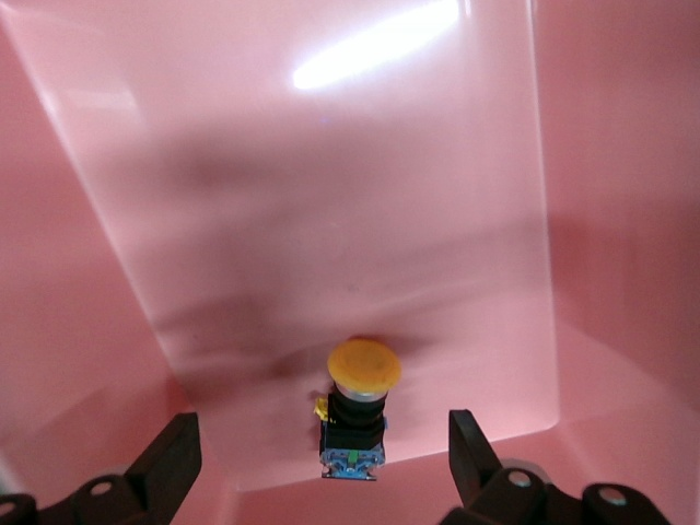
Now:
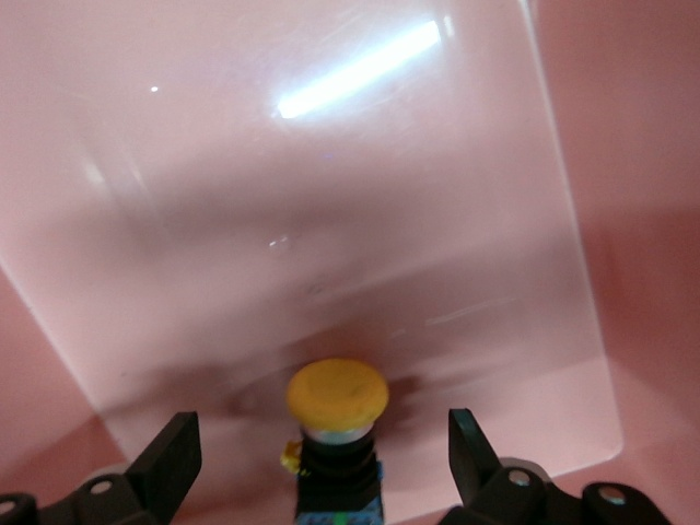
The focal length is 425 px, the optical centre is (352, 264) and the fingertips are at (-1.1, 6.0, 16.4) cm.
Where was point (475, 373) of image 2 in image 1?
[458, 351]
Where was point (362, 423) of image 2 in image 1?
[382, 388]
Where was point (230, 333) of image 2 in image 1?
[285, 313]
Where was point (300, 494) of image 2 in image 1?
[326, 434]
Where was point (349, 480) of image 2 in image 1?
[364, 428]
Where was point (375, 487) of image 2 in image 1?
[381, 434]
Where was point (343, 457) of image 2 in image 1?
[364, 412]
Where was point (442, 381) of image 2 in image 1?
[435, 357]
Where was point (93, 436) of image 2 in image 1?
[169, 392]
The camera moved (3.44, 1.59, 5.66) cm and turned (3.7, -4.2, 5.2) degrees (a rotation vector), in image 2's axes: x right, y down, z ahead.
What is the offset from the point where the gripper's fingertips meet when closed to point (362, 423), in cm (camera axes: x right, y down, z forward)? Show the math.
Same point in image 1: (382, 388)
Lens distortion: small
With the camera's turn undone = (382, 388) rotated by (-3.7, 4.2, -5.2) degrees = (427, 415)
Parallax in x = 427 - 362 = 65 px
Pixels from centre = 427 - 352 = 75 px
Depth = (focal length · move right - pixels from centre · move ahead) / parallax = (425 · 3.44 - 75 · 5.66) / 65 = (1462 - 424.5) / 65 = 1037.5 / 65 = 16.0 cm
Right of the camera = (x - centre x) · depth / focal length = (362 - 352) · 16.0 / 425 = 0.4 cm
Down from the camera = (y - centre y) · depth / focal length = (423 - 264) · 16.0 / 425 = 6.0 cm
Offset = (right, down, depth) - fingertips = (0.4, 6.0, 16.0) - (-1.1, 6.0, 16.4) = (1.5, 0.0, -0.4) cm
Between the fingers? yes
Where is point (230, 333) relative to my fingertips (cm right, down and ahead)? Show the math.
Same point in image 1: (285, 313)
Lens distortion: small
With the camera's turn undone = (285, 313) rotated by (-3.7, 4.2, -5.2) degrees = (322, 345)
Parallax in x = 322 - 230 = 92 px
Pixels from centre = 322 - 352 = -30 px
Depth = (focal length · move right - pixels from centre · move ahead) / parallax = (425 · 3.44 - (-30) · 5.66) / 92 = (1462 - (-169.8)) / 92 = 1631.8 / 92 = 17.7 cm
Right of the camera = (x - centre x) · depth / focal length = (230 - 352) · 17.7 / 425 = -5.1 cm
Down from the camera = (y - centre y) · depth / focal length = (333 - 264) · 17.7 / 425 = 2.9 cm
Offset = (right, down, depth) - fingertips = (-5.1, 2.9, 17.7) - (-1.1, 6.0, 16.4) = (-4.0, -3.1, 1.3) cm
Between the fingers? no
